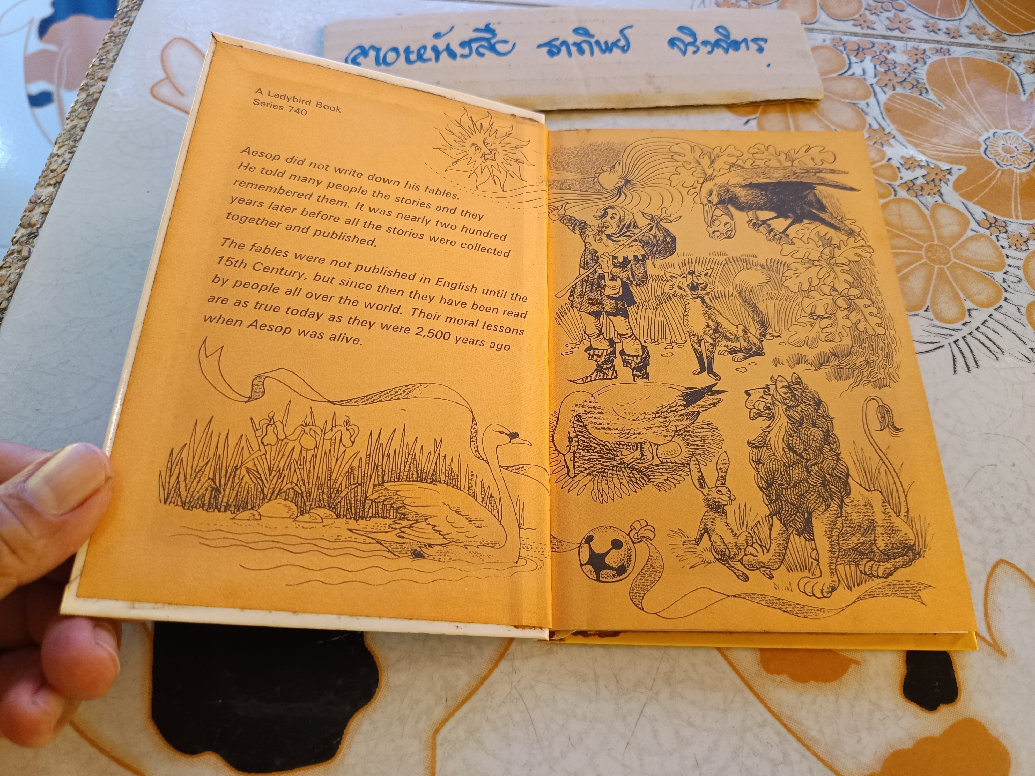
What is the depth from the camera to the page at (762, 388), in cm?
22.9
